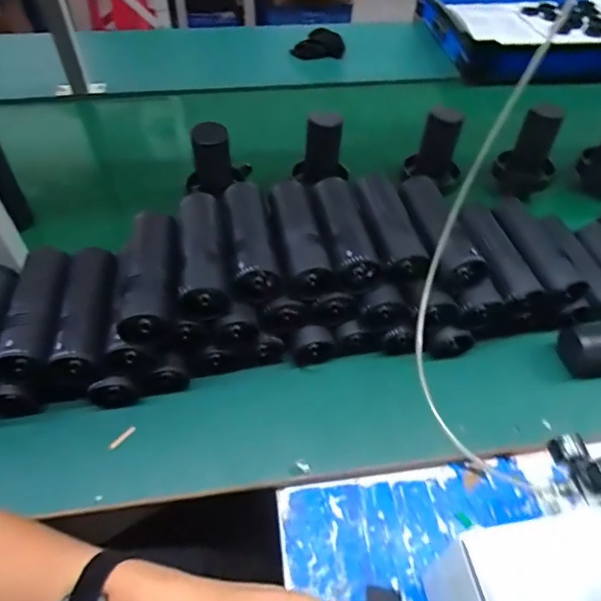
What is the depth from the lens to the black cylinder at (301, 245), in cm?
58.8
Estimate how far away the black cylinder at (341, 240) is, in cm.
59.6
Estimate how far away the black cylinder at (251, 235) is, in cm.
58.6
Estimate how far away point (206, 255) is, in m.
0.54
